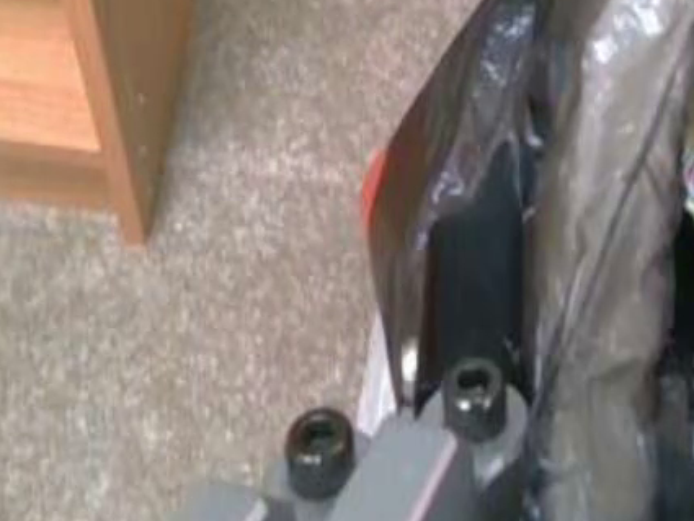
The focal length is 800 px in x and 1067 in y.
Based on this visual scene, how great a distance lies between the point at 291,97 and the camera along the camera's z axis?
1.567ft

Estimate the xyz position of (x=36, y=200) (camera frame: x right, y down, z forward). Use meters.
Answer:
(-0.158, -0.025, 0.450)

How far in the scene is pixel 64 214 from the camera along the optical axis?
1.477 ft

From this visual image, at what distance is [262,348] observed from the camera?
416 mm

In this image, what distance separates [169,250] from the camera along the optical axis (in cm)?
44.0

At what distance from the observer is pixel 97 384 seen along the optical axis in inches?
16.15

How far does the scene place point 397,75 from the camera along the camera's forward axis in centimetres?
48.7

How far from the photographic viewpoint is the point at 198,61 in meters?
0.487

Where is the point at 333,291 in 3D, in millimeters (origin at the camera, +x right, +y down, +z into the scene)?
(-4, 12, 430)

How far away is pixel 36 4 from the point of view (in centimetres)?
42.0

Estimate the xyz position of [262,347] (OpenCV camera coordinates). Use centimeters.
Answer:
(-4.0, 3.2, 41.7)

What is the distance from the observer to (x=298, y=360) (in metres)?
0.413

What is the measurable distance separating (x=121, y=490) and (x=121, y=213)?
10.1cm
